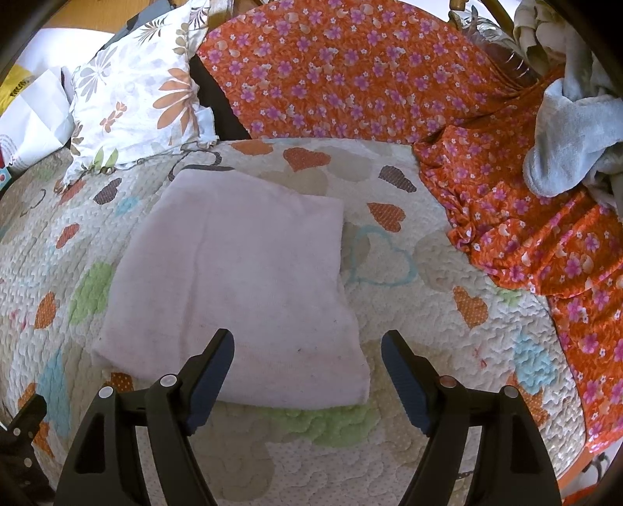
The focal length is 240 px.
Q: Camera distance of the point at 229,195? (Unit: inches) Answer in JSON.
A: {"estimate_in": 10.9}
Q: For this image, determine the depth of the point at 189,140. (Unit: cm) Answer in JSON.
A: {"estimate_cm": 40.6}
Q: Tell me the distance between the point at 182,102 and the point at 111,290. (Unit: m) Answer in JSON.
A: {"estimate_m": 0.402}
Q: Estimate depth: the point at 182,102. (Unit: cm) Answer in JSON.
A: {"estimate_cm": 34.4}
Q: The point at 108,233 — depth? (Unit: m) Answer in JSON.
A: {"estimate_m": 0.260}
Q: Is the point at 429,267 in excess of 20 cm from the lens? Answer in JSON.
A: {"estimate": true}
